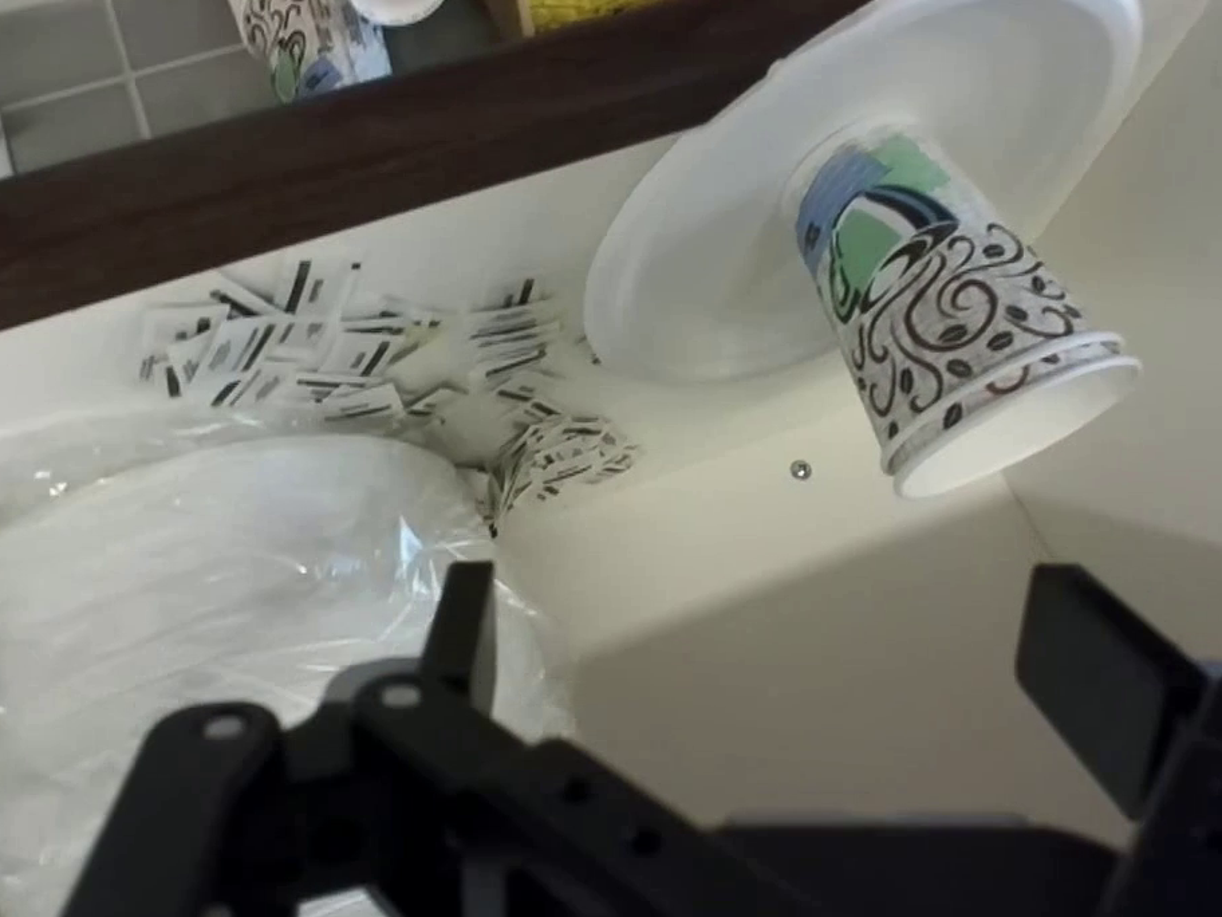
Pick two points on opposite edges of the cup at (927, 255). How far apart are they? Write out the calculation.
True size ≈ 12.8 cm
Endpoints: (863, 131), (1031, 453)
Apparent size = sqrt((1031 - 863)^2 + (453 - 131)^2) = 363 px
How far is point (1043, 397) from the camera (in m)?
0.30
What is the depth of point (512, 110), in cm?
33.4
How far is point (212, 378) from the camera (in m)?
0.34
